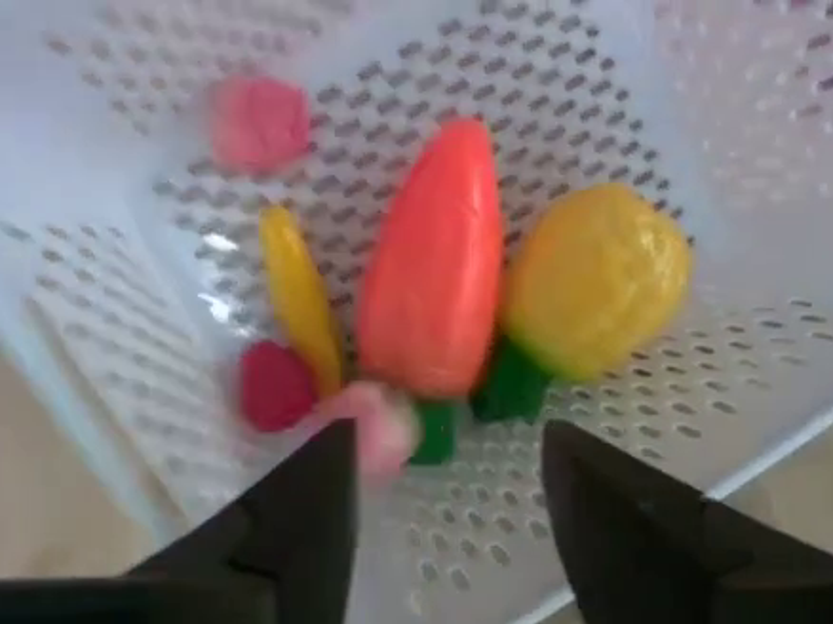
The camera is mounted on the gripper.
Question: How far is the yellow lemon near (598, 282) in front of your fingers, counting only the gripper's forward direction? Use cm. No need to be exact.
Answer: Approximately 6 centimetres

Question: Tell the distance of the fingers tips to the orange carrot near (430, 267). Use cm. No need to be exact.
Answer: Approximately 7 centimetres

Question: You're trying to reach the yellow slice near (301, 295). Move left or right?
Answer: Left

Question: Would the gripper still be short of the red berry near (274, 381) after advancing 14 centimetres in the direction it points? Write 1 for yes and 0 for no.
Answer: 0

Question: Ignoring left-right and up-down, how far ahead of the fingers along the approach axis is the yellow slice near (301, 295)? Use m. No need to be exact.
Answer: Approximately 0.08 metres

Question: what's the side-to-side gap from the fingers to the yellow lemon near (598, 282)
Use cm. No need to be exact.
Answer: Right: 4 centimetres

